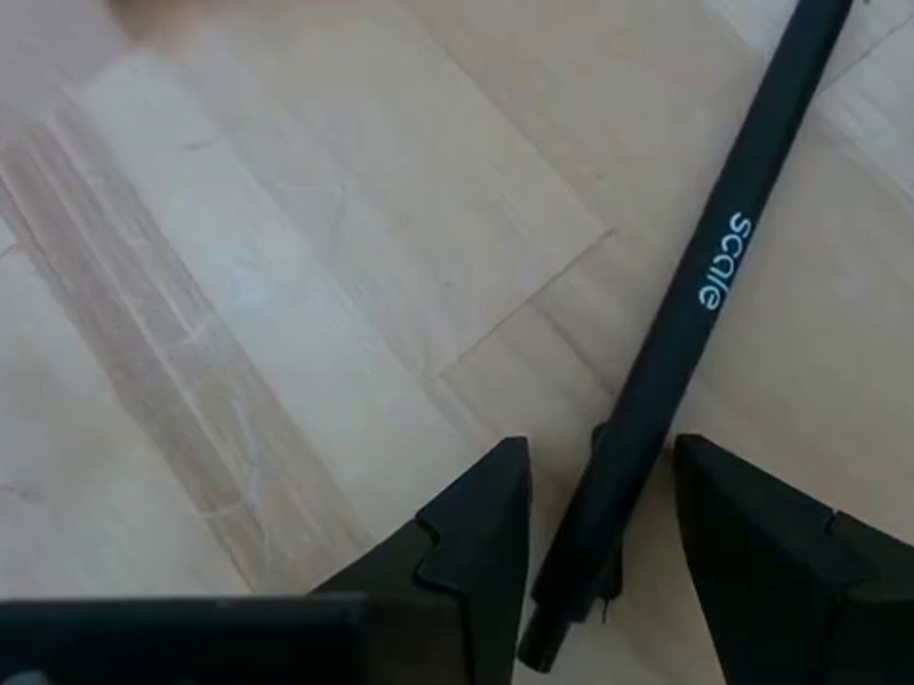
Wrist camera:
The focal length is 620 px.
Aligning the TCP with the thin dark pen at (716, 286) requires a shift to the right.
